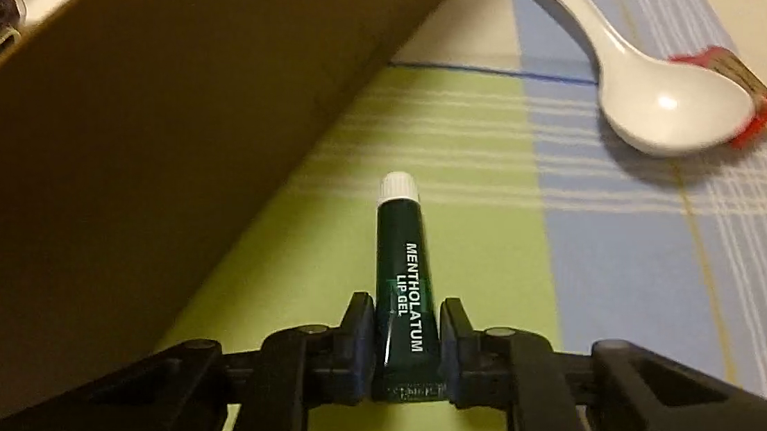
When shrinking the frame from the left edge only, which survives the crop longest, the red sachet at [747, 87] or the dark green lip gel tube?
The red sachet
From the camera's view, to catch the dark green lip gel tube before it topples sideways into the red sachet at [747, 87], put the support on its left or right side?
Right
